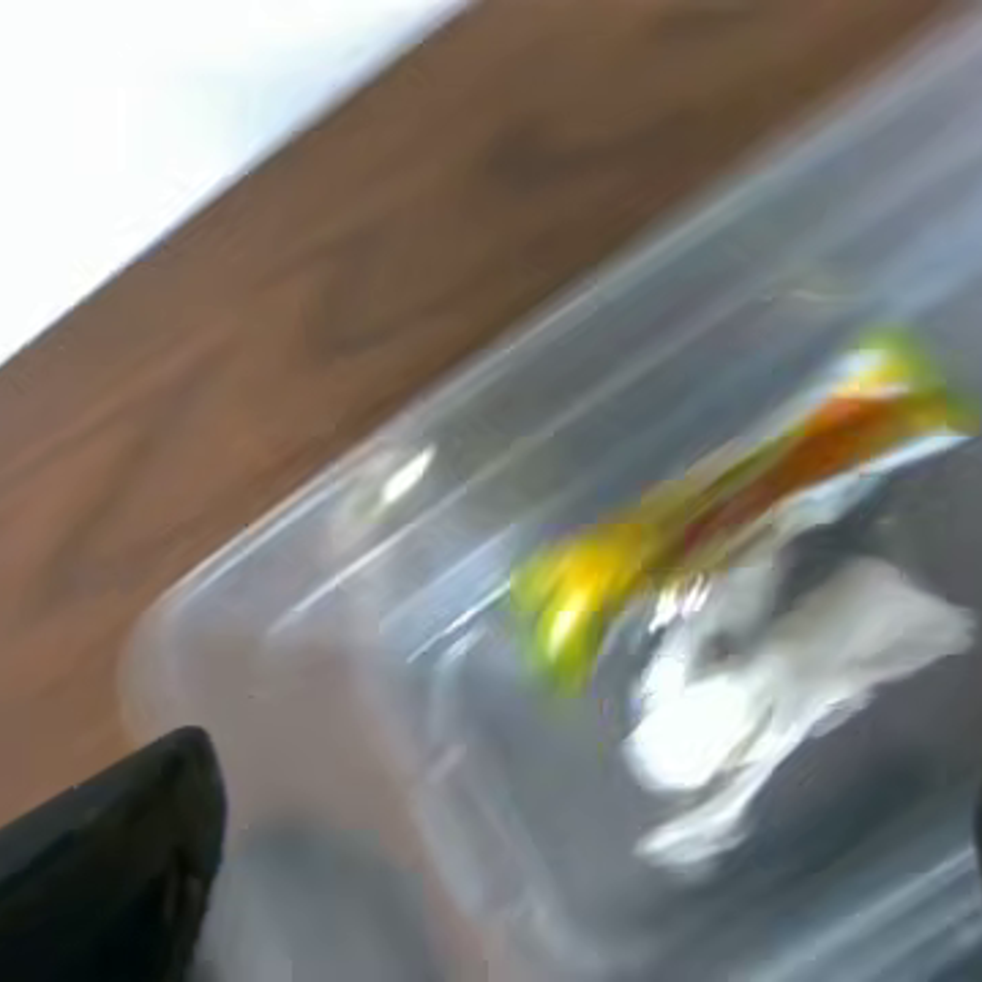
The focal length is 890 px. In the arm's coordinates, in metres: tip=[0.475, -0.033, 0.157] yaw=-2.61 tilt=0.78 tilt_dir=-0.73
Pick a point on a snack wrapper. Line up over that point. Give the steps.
Snack wrapper: at (735, 519)
Going straight down, the gripper lands at: (751, 786)
Offset right in the picture ≈ 0.000 m
Offset up in the picture ≈ 0.069 m
Picture right, in the arm's axes = (cos(yaw), sin(yaw)) = (cos(-2.61), sin(-2.61)) = (-0.862, -0.507)
Picture up, in the arm's axes = (-sin(yaw), cos(yaw)) = (0.507, -0.862)
Move = offset right · picture right + offset up · picture up = 0.000 · (-0.862, -0.507) + 0.069 · (0.507, -0.862) = (0.035, -0.059) m
New position = tip + move = (0.475, -0.033) + (0.035, -0.059) = (0.510, -0.092) m
Distance to move = √(0.035² + (-0.059)²) = 0.069 m
Lined up before the move (within 0.02 m)? 0.069 ≥ 0.02, so no
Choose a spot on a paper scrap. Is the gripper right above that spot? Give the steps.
Paper scrap: at (789, 686)
Going straight down, the gripper lands at: (751, 786)
Offset right in the picture ≈ 0.011 m
Offset up in the picture ≈ 0.025 m
Picture right, in the arm's axes = (cos(yaw), sin(yaw)) = (cos(-2.61), sin(-2.61)) = (-0.862, -0.507)
Picture up, in the arm's axes = (-sin(yaw), cos(yaw)) = (0.507, -0.862)
Move = offset right · picture right + offset up · picture up = 0.011 · (-0.862, -0.507) + 0.025 · (0.507, -0.862) = (0.003, -0.027) m
New position = tip + move = (0.475, -0.033) + (0.003, -0.027) = (0.478, -0.060) m
Distance to move = √(0.003² + (-0.027)²) = 0.027 m
Lined up (within 0.02 m)? 0.027 ≥ 0.02, so no
